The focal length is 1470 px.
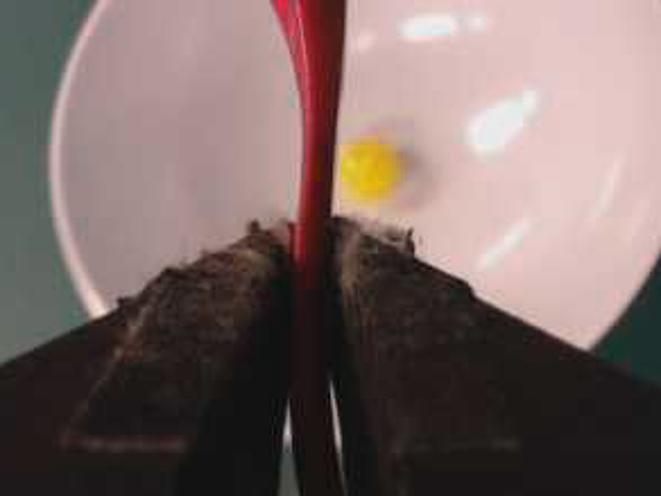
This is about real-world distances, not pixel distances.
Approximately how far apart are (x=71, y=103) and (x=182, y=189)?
40 millimetres

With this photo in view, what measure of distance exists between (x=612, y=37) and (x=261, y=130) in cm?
9.8

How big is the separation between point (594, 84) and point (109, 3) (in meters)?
0.121

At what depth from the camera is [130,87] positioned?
368mm

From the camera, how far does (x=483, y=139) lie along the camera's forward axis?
0.389 meters

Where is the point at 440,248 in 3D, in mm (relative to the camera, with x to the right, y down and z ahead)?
(29, 0, 383)

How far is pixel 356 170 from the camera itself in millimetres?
383

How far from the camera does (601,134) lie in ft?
1.179

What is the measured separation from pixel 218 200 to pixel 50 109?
7.7 cm

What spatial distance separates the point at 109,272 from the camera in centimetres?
34.5

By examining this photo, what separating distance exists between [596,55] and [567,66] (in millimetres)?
13

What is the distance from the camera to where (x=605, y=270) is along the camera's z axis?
0.333 m

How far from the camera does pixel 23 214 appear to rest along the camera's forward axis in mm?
426

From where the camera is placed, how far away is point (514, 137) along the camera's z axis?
1.262 feet

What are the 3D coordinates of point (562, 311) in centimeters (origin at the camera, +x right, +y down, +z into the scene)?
(5.3, 1.5, 33.8)

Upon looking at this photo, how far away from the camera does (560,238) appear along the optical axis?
36.2cm

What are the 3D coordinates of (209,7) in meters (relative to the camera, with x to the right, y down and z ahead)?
(-0.031, -0.062, 0.378)
